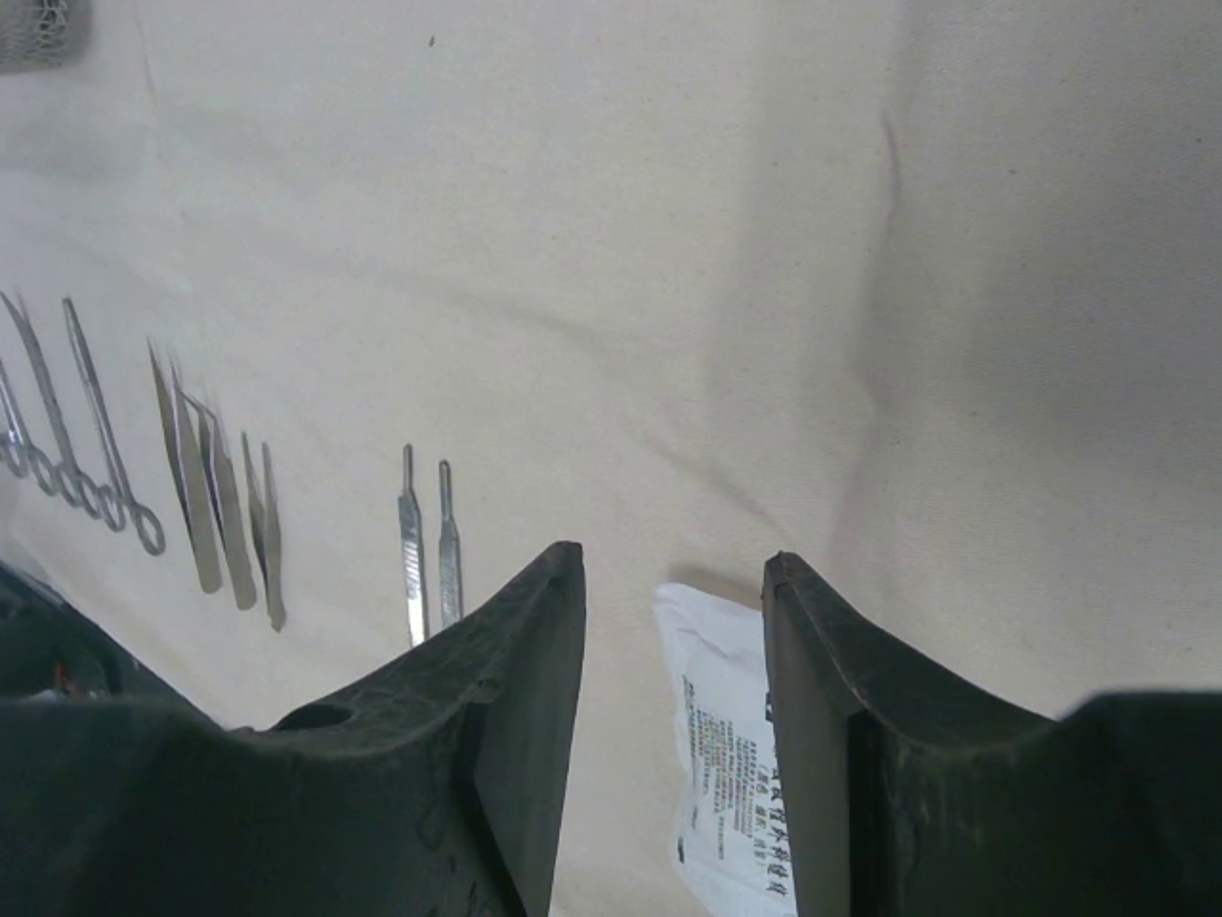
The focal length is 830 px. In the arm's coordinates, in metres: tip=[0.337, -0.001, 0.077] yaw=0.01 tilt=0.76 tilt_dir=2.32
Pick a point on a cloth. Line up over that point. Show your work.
Cloth: pixel (980, 297)
Going straight down, the gripper lands at: (817, 466)
Gap right in the image ≈ 0.034 m
Gap up in the image ≈ 0.044 m
Image right, in the arm's axes = (cos(yaw), sin(yaw)) = (cos(0.01), sin(0.01)) = (1.000, 0.010)
Image up, in the arm's axes = (-sin(yaw), cos(yaw)) = (-0.010, 1.000)
Move = gap right · image right + gap up · image up = 0.034 · (1.000, 0.010) + 0.044 · (-0.010, 1.000) = (0.034, 0.044) m
New position = tip + move = (0.337, -0.001) + (0.034, 0.044) = (0.371, 0.043) m
Distance to move = √(0.034² + 0.044²) = 0.056 m
Lined up already (within 0.02 m)? 0.056 ≥ 0.02, so no
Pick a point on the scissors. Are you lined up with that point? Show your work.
Scissors: pixel (147, 530)
Going straight down, the gripper lands at: (817, 466)
Gap right in the image ≈ -0.399 m
Gap up in the image ≈ -0.116 m
Image right, in the arm's axes = (cos(yaw), sin(yaw)) = (cos(0.01), sin(0.01)) = (1.000, 0.010)
Image up, in the arm's axes = (-sin(yaw), cos(yaw)) = (-0.010, 1.000)
Move = gap right · image right + gap up · image up = -0.399 · (1.000, 0.010) + (-0.116) · (-0.010, 1.000) = (-0.398, -0.120) m
New position = tip + move = (0.337, -0.001) + (-0.398, -0.120) = (-0.061, -0.121) m
Distance to move = √((-0.398)² + (-0.120)²) = 0.416 m
Lined up (within 0.02 m)? 0.416 ≥ 0.02, so no
